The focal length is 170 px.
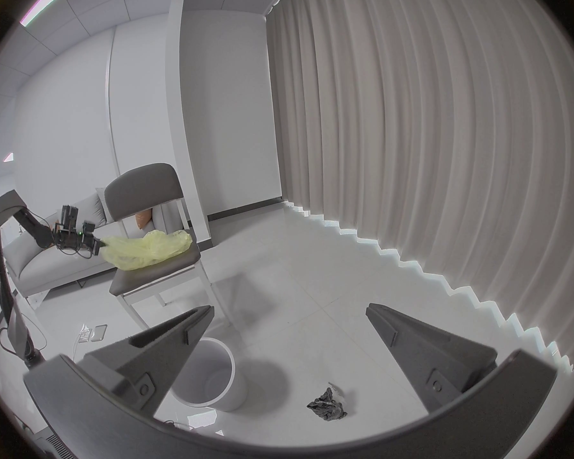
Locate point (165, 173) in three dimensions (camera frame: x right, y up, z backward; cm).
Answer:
(-59.9, 27.3, -67.9)

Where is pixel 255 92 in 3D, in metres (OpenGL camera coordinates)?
(-0.411, 1.770, -1.749)

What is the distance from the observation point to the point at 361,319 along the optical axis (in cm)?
70.1

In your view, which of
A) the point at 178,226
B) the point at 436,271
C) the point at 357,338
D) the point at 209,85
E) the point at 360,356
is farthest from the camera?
the point at 209,85

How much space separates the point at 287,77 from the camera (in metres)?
1.444

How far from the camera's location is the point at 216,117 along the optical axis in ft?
5.448

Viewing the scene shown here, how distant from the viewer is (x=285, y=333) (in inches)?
27.26

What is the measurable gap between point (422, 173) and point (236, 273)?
52.06 inches

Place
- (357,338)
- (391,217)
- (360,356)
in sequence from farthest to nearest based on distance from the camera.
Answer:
(391,217)
(357,338)
(360,356)

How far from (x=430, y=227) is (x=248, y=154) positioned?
205.1cm

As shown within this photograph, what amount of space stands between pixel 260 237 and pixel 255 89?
6.237 ft

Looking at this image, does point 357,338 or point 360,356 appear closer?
point 360,356

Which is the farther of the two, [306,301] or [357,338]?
[306,301]

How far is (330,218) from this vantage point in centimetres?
164.0

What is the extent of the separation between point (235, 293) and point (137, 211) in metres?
0.699

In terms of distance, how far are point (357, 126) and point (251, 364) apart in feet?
5.188

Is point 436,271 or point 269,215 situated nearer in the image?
point 436,271

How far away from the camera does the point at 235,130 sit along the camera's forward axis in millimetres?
1824

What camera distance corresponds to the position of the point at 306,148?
5.333 feet

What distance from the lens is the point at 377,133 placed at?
93.2 cm

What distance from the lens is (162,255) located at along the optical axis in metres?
0.508

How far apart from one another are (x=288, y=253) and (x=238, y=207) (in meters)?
1.223

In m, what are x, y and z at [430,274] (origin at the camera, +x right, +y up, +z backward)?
(0.901, -0.286, -0.826)
